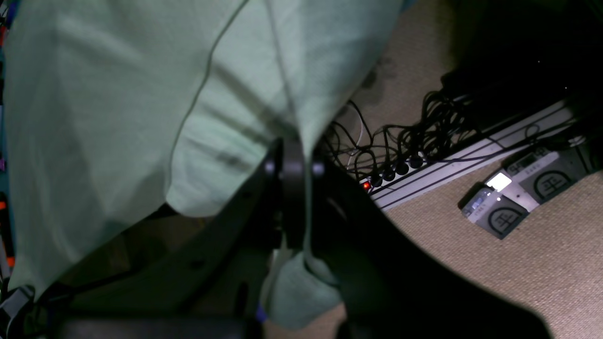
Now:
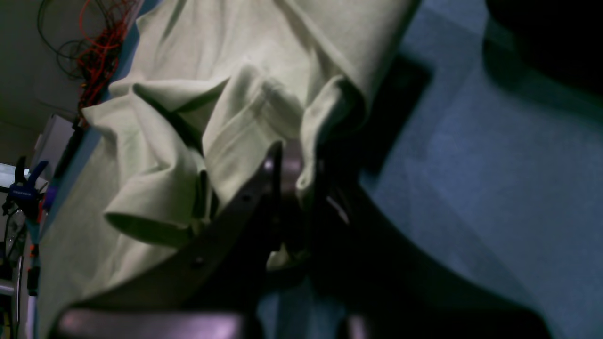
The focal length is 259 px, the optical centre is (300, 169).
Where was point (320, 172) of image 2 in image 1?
on the gripper
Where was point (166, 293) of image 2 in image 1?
on the gripper
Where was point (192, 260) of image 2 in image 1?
on the gripper
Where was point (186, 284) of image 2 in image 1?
on the gripper
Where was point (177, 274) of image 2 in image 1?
on the gripper
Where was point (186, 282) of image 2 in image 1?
on the gripper
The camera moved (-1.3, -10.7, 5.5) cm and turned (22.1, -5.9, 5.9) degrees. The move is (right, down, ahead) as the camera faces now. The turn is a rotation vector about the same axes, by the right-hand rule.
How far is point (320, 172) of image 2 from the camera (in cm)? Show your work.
Match in image 1: it moves with the camera, so can't triangulate
Depth ≈ 9.0 cm
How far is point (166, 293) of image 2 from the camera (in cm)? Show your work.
Match in image 1: it moves with the camera, so can't triangulate
Depth ≈ 4.9 cm
